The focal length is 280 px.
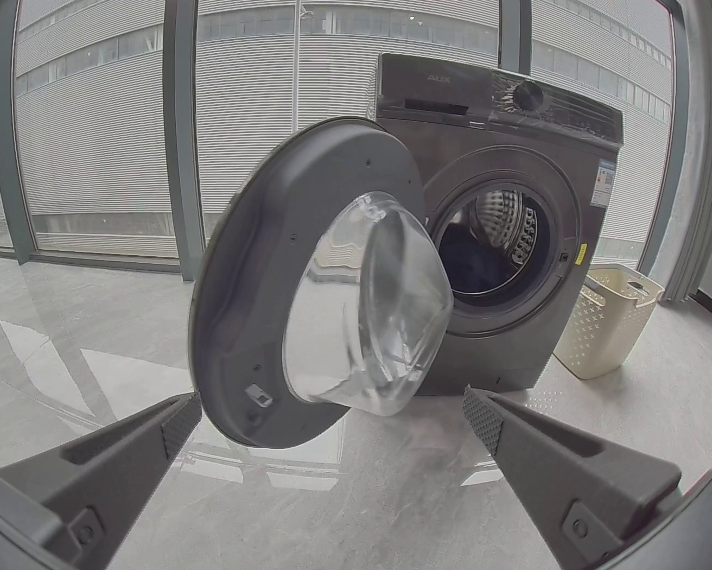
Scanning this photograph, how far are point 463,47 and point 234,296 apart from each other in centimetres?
142.0

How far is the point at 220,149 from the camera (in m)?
1.124

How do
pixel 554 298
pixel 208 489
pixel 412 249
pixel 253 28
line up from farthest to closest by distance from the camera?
1. pixel 253 28
2. pixel 554 298
3. pixel 208 489
4. pixel 412 249

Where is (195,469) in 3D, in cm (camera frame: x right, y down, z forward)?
(-36.0, 44.5, 53.9)

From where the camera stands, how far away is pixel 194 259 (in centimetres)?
126.6

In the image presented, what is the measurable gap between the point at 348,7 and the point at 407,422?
5.081 feet

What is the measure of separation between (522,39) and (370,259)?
1.337 meters

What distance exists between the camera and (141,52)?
2.689ft

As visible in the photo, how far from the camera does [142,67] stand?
857 millimetres

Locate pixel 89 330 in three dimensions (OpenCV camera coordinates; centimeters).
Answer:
(-105.4, 21.6, 84.1)

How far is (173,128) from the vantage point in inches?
36.36

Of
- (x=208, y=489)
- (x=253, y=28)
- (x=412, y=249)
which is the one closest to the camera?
(x=412, y=249)

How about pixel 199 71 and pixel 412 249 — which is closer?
pixel 412 249

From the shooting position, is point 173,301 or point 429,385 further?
point 173,301

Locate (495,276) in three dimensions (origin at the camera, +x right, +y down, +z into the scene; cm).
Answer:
(38.3, -1.7, 74.0)

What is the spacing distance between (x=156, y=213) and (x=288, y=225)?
4.783 feet

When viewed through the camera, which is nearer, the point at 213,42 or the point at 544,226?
the point at 544,226

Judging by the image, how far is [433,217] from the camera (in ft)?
1.832

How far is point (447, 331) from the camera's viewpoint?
27.71 inches

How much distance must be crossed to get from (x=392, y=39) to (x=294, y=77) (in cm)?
46.0

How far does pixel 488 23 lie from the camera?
2.954ft

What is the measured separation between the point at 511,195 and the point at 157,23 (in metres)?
1.607

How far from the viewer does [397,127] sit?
1.531 ft
